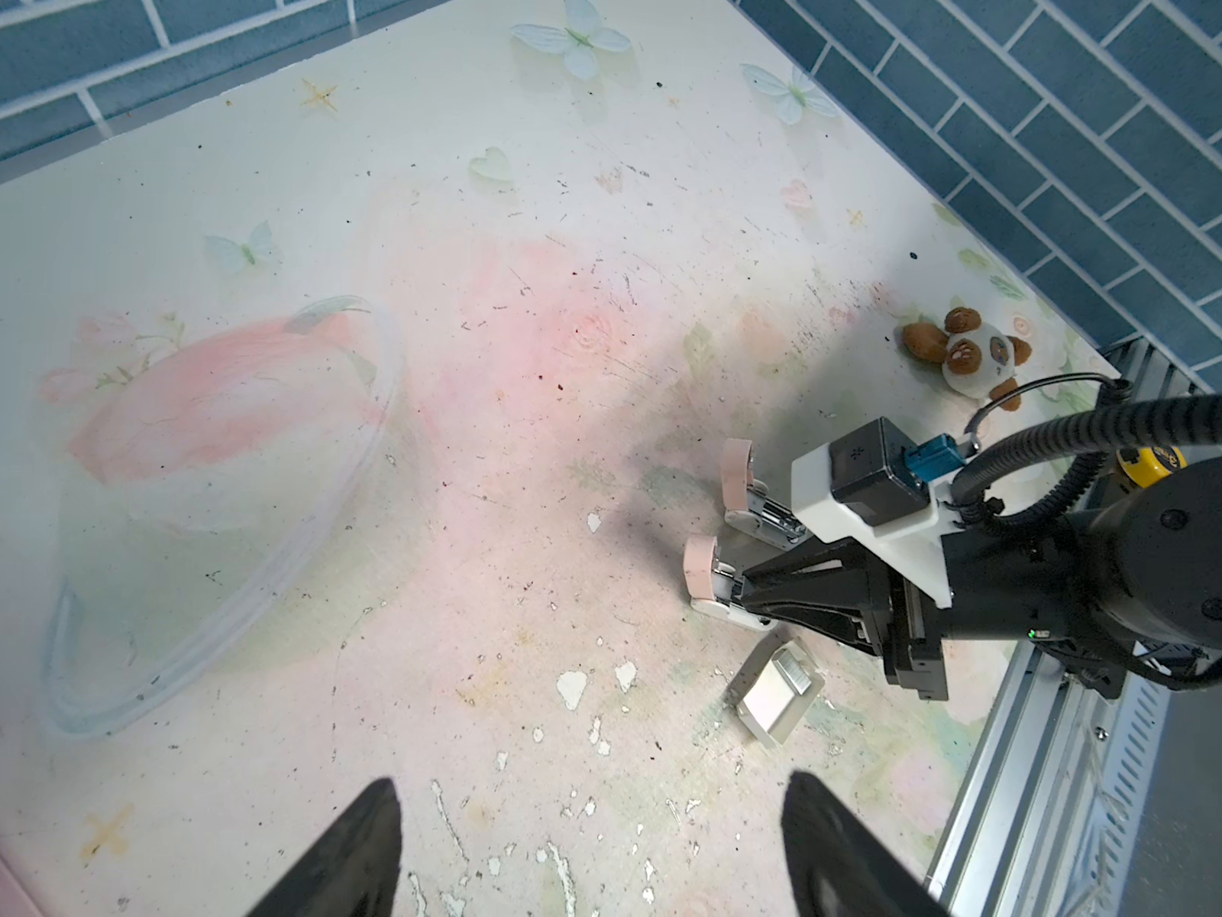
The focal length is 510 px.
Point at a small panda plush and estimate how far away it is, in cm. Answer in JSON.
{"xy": [977, 354], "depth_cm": 44.0}
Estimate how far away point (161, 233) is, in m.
0.34
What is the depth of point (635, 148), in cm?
46.5
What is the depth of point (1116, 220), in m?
0.53
